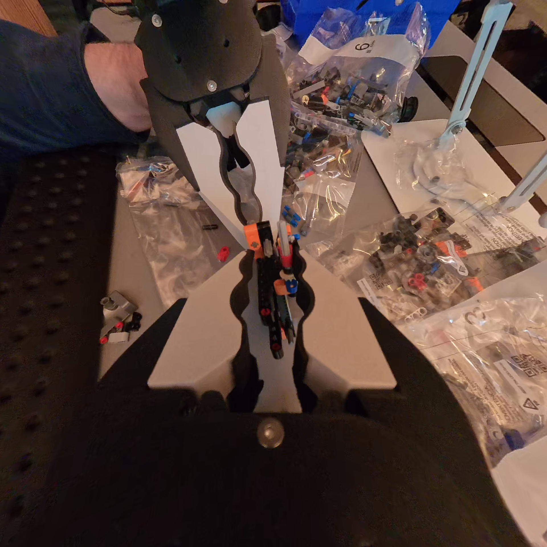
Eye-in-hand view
(1) The black perforated mat located at column 44, row 296 is less than 10 cm from camera, true? (yes/no)
Solution: no
(2) The spot at column 242, row 185 is less than 19 cm from camera, true? (yes/no)
Solution: no
(3) The small grey sub-build located at column 118, row 313 is less than 13 cm from camera, true? (yes/no)
Solution: no
